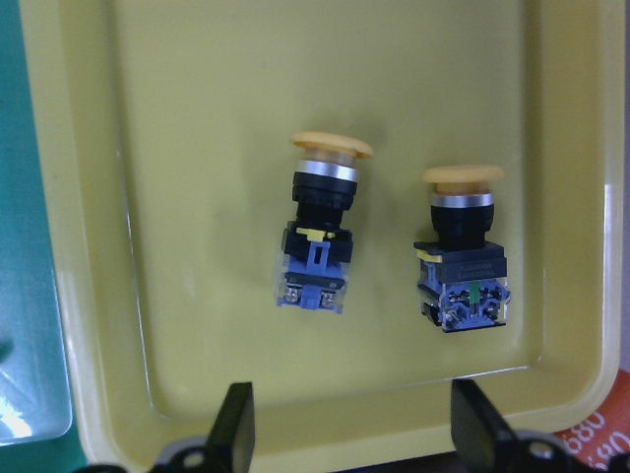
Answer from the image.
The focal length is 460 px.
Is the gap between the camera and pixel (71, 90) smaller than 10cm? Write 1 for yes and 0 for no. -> 0
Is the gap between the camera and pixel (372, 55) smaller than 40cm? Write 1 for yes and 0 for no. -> 1
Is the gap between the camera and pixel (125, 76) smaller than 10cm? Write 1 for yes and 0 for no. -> 0
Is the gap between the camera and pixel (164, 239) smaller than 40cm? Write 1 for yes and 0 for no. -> 1
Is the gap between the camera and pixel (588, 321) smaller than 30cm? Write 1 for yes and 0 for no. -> 1
